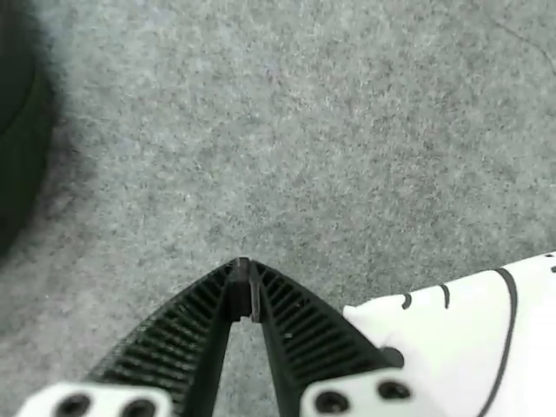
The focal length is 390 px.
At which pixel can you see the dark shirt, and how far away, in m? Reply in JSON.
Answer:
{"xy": [17, 148], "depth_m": 0.127}

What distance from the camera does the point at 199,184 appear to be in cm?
14.7

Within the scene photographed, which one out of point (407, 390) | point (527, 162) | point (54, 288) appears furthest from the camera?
point (527, 162)

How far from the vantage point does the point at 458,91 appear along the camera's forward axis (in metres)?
0.160

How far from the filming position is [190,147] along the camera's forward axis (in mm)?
148

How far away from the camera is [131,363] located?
8.5 cm

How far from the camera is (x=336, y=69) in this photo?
0.155 m

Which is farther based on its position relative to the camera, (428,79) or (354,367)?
(428,79)

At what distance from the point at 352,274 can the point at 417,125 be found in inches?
2.53

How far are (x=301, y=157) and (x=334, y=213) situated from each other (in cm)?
2.5

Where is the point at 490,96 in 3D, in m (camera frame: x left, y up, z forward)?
(-0.090, 0.044, 0.162)

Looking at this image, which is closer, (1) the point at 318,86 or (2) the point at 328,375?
(2) the point at 328,375

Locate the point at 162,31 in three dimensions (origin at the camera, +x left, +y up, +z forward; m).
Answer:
(0.039, 0.064, 0.147)

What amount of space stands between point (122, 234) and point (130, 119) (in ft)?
0.138

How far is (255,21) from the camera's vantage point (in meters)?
0.152

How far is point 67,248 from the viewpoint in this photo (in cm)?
14.2

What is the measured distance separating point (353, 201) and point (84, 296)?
0.105 metres

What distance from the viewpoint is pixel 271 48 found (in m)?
0.152
